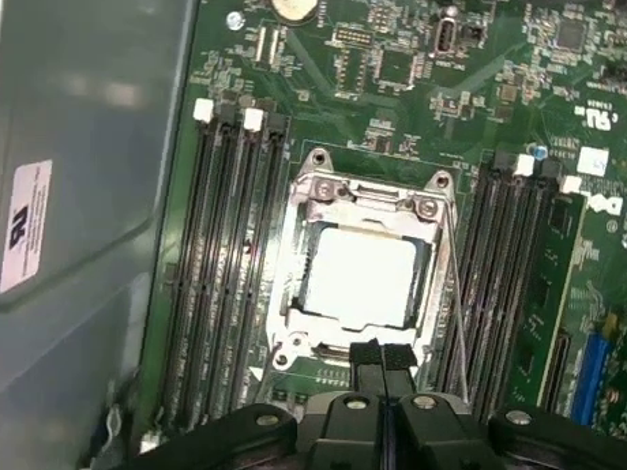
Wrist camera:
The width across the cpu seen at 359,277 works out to 4.6 centimeters.
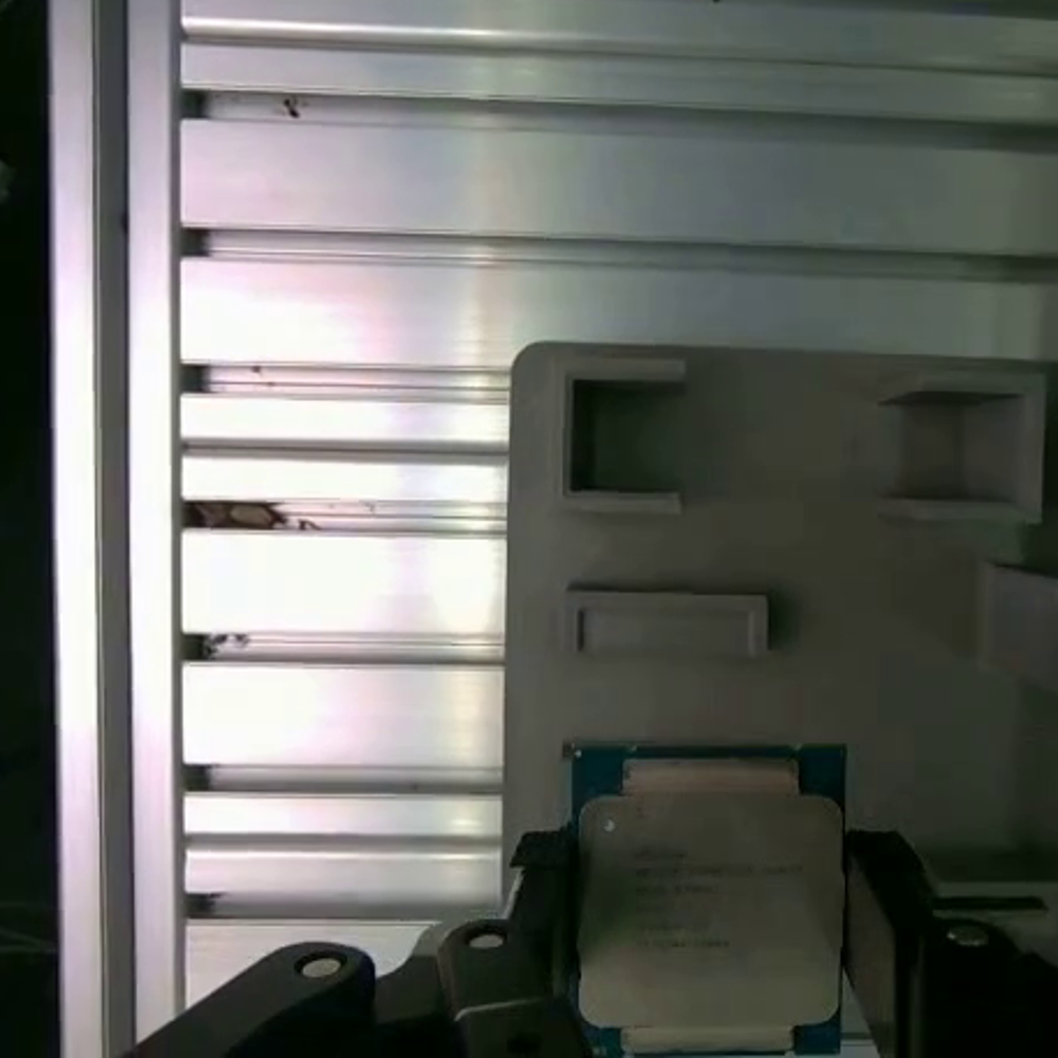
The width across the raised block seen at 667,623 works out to 1.9 centimeters.
